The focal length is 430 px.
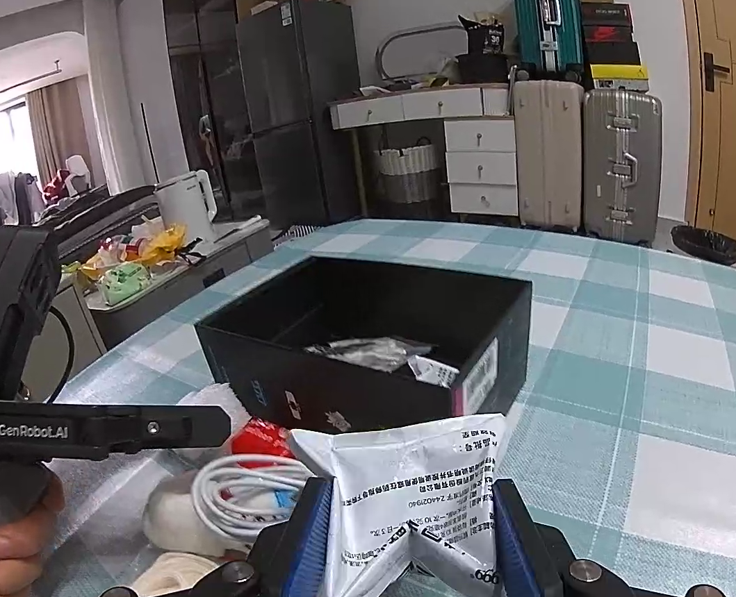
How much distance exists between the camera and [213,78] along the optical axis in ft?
8.315

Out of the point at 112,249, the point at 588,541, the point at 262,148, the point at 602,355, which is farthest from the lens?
the point at 262,148

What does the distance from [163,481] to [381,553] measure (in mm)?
142

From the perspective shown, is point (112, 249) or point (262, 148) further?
point (262, 148)

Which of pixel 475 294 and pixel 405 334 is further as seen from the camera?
pixel 405 334

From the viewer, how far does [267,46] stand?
2.147m

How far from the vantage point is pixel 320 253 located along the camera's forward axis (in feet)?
1.949

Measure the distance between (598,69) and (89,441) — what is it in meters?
2.043

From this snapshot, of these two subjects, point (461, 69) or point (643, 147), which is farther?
point (461, 69)

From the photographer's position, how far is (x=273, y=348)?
21.6 cm

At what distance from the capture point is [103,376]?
37.5 centimetres

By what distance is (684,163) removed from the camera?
1.694m

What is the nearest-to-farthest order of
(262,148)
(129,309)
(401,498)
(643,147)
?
(401,498) → (129,309) → (643,147) → (262,148)

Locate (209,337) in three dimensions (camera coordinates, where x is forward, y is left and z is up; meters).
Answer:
(0.251, 0.098, -0.020)

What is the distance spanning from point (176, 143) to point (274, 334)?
10.577 ft

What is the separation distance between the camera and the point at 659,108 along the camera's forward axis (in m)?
1.320

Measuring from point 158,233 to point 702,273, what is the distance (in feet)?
4.085

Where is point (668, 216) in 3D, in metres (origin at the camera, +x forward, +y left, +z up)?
(1.861, -1.571, 0.532)

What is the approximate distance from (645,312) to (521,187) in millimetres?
1658

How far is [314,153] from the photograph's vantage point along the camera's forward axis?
2.322 m

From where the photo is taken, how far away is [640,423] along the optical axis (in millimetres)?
214

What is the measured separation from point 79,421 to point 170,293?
0.941 m

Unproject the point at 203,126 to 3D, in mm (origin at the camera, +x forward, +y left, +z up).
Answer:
(2777, 1192, 1294)
